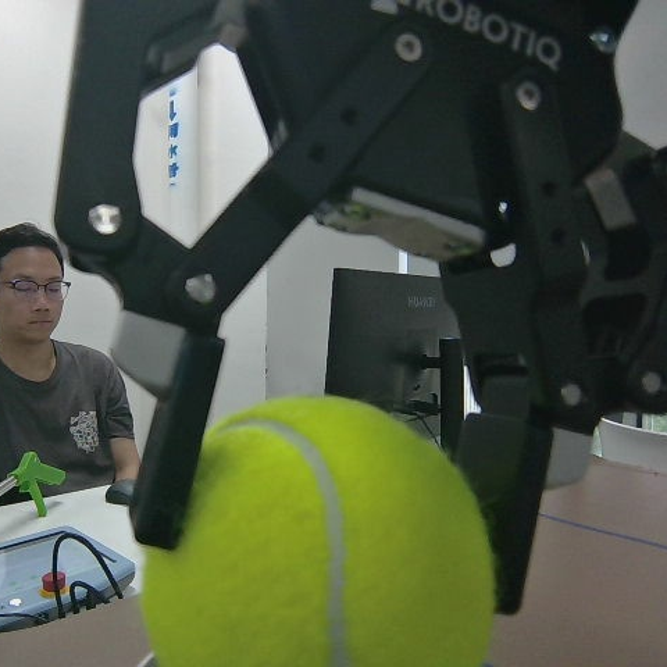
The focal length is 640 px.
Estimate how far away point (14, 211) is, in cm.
241.7
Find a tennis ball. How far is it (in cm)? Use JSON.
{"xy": [334, 548], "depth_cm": 10.7}
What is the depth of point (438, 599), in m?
0.11
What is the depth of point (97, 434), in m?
1.59
